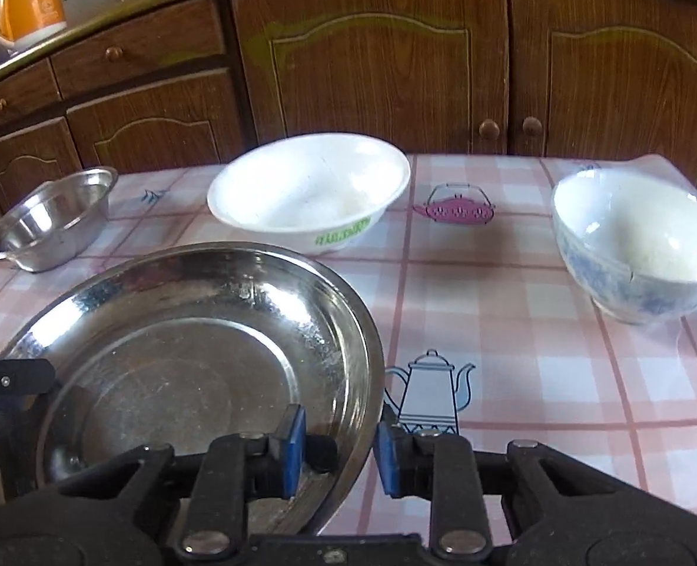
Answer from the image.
Depth to the wide white bowl near (308, 197), please. No need to be exact. 37 cm
Depth to the spot at (361, 89), please. No need to be exact. 56 cm
Depth to the spot at (136, 409), please. No need to be exact. 18 cm
Depth to the spot at (2, 300), please. No need to be exact. 34 cm
Depth to the spot at (319, 565), please. No need to be exact. 5 cm
Depth to the spot at (381, 241), please. No need to be exact. 33 cm
Give me the depth of the spot at (31, 408). No need to be exact. 16 cm
